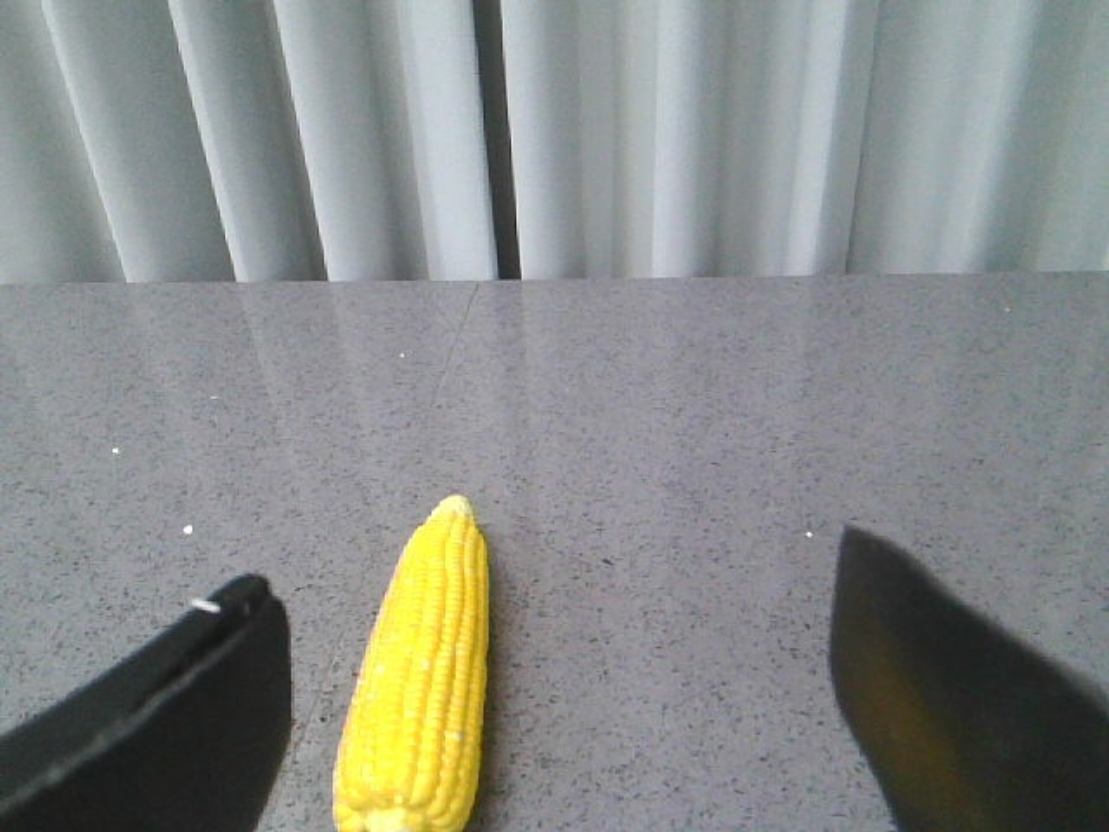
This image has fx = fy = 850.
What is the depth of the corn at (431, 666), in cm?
33.2
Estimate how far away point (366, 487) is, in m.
0.501
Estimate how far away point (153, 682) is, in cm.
8.5
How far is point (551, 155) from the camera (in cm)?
71.2
